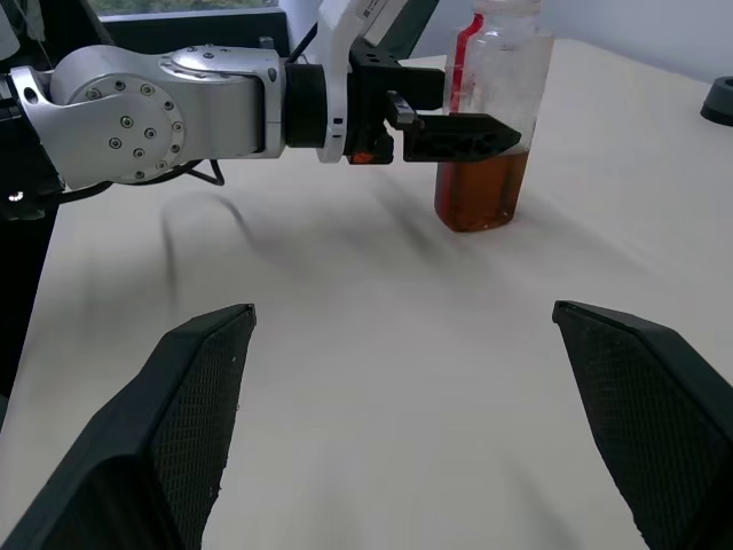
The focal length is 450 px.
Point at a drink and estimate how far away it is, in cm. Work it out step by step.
Position in the image: (477, 195)
Endpoints: (435, 201), (519, 188)
Apparent size = √((519 - 435)² + (201 - 188)²) = 85 px
Actual size ≈ 6.0 cm
Depth = focal length · actual size / apparent size = 450 · 6.0 / 85 = 31.8 cm
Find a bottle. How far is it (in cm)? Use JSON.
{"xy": [497, 68], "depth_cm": 26.0}
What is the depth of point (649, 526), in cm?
7.0
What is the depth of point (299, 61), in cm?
27.7
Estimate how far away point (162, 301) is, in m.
0.274
